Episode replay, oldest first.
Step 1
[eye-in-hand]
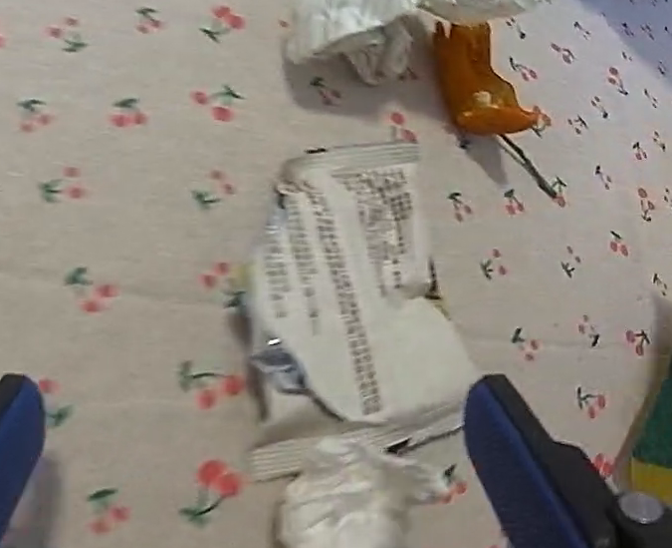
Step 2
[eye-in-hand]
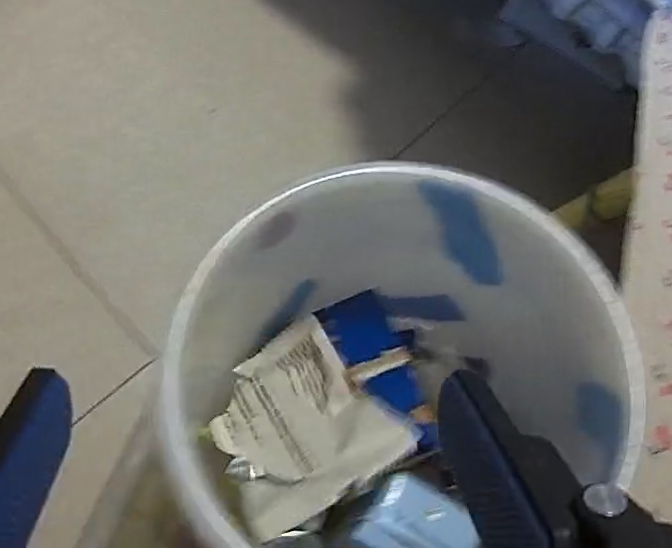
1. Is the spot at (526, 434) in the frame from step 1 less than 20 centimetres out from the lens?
Yes
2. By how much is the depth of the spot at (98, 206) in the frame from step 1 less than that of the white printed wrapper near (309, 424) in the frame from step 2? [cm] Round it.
11 centimetres
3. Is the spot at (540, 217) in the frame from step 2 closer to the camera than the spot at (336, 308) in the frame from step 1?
No
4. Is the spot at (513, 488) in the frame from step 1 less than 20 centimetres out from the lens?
Yes
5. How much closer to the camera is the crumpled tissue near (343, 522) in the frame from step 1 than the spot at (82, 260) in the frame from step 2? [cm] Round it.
37 centimetres
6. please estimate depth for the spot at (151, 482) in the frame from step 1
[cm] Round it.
15 centimetres
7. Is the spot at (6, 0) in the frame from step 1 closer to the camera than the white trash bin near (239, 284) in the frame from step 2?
Yes
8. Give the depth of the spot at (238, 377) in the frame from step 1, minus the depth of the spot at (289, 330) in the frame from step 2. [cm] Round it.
-15 centimetres
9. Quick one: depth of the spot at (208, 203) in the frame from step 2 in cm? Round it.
59 centimetres
